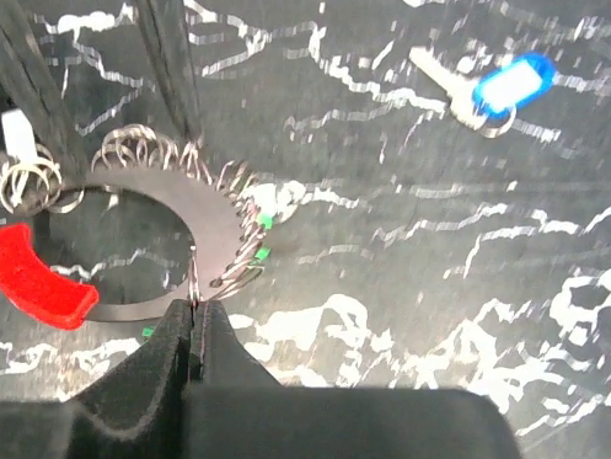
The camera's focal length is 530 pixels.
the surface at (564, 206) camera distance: 29 cm
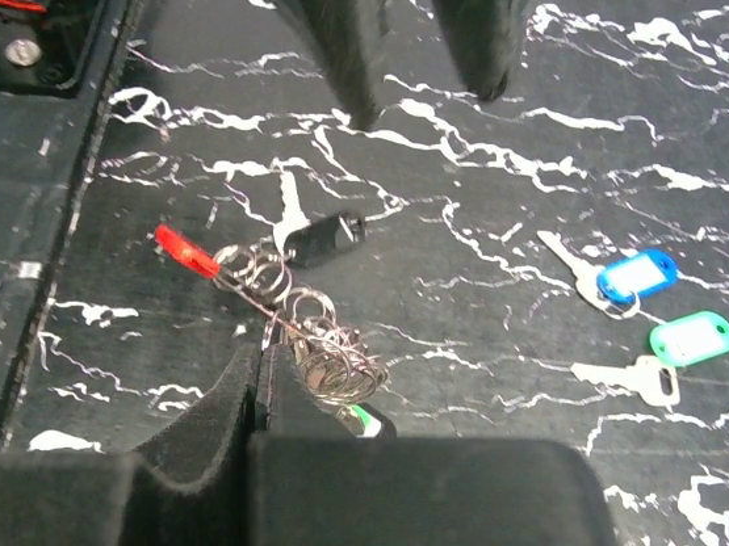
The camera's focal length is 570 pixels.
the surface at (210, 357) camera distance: 27 cm
